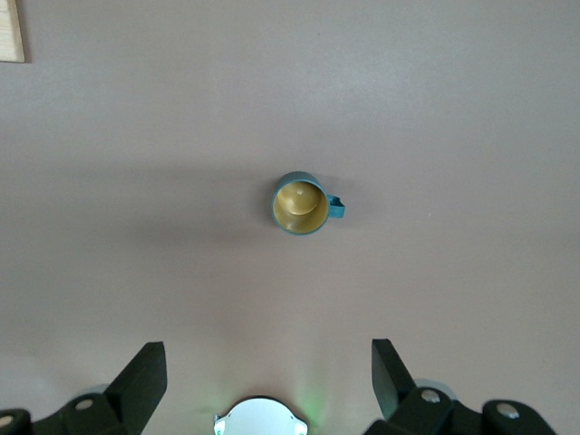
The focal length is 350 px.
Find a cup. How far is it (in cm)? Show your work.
Location: (303, 206)
Opposite edges: (284, 229), (321, 187)
Size in pixels = sqrt((321 - 284)^2 + (229 - 187)^2) = 56 px
Real size ≈ 9.2 cm
Distance = focal length * real size / size in pixels = 350 * 9.2 / 56 = 57.5 cm
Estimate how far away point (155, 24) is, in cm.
51.7
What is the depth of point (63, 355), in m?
0.682
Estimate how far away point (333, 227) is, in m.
0.602
